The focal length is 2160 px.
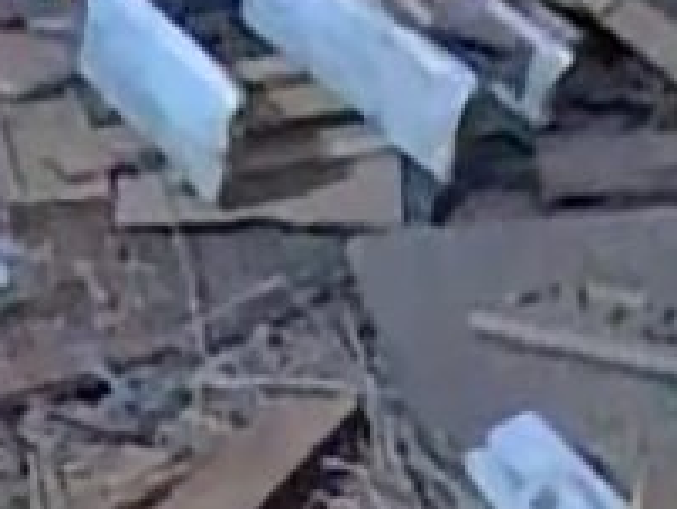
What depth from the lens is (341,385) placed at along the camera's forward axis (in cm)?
142.8

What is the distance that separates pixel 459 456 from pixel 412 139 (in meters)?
0.465

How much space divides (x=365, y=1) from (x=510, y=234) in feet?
0.827

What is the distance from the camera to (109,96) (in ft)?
5.333

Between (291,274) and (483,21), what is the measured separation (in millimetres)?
295

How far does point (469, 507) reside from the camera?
1.219m

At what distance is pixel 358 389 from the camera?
141.8 cm

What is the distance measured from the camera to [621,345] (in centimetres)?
142.1

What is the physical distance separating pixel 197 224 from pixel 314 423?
258 mm

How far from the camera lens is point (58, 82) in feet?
5.517

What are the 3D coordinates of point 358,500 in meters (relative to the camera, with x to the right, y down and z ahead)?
(0.012, 0.145, 1.269)

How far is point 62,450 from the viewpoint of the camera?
4.372 ft

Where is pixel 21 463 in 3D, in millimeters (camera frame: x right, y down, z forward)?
(-195, 128, 1324)

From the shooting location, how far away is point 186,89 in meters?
1.544

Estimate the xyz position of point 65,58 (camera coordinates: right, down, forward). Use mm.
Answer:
(-209, -150, 1655)

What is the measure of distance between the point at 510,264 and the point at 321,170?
326 millimetres

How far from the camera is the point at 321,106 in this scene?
1662 millimetres

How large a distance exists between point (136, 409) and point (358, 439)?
149mm
